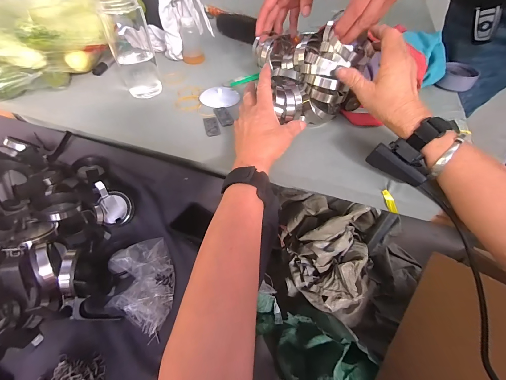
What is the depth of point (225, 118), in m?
0.43
